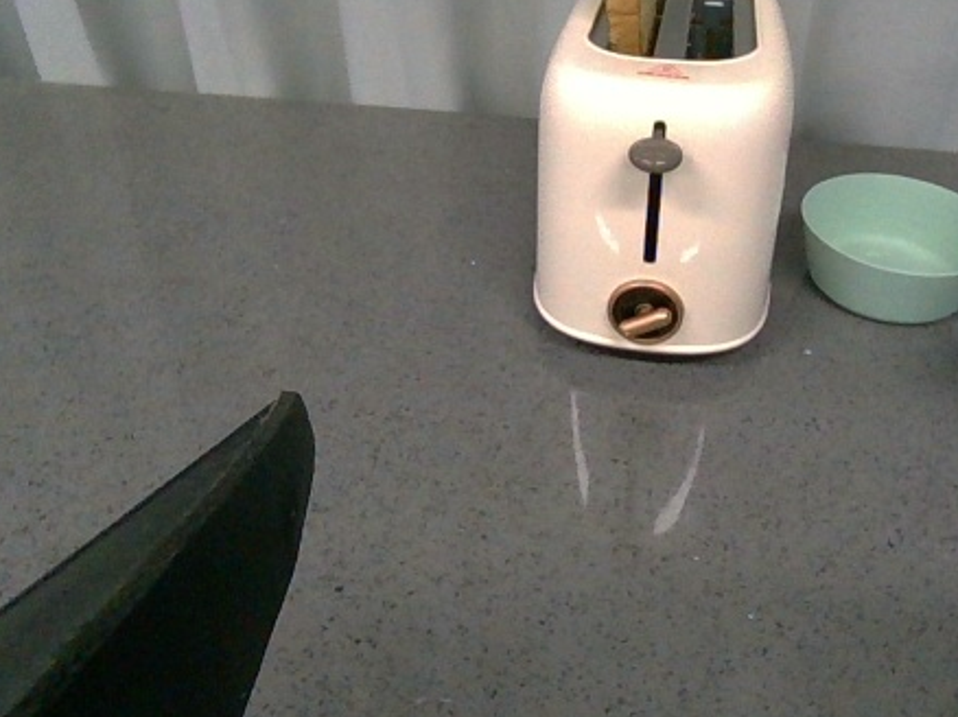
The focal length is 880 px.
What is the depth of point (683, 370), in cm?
47.4
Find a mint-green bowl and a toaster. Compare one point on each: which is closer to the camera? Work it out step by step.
Mint-green bowl: at (904, 245), depth ≈ 57.9 cm
Toaster: at (666, 145), depth ≈ 38.9 cm
Compare the depths: 38.9 < 57.9
Closer to the camera: toaster
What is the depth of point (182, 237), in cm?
58.5
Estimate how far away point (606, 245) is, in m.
0.434
